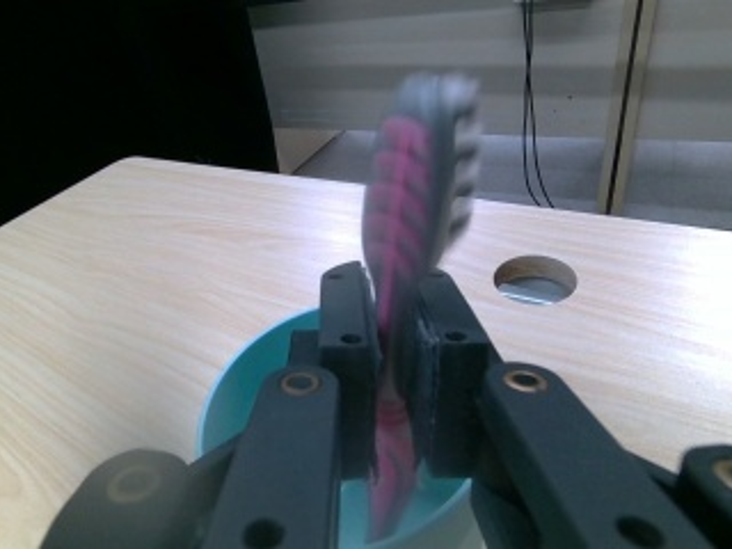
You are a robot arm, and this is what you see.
Query: Who's farther from the camera here, pixel (19,293) or pixel (726,225)?
Result: pixel (726,225)
Query: Give the depth of pixel (401,58) relative to the camera.
Result: ~1.45 m
Query: What distance separates pixel (650,204) from the camera?
Result: ~1.49 m
Query: Is pixel (586,124) in excess of 0.7 m from the lens?
Result: yes
Query: From where this photo was taken, how far away is pixel (637,291)?
Result: ~0.30 m
Query: Let me know whether pixel (234,332) is farther from the camera than 0.7 m.
Result: no
Query: What's the straight distance from pixel (726,225) over to pixel (650,204)?
Result: ~0.19 m
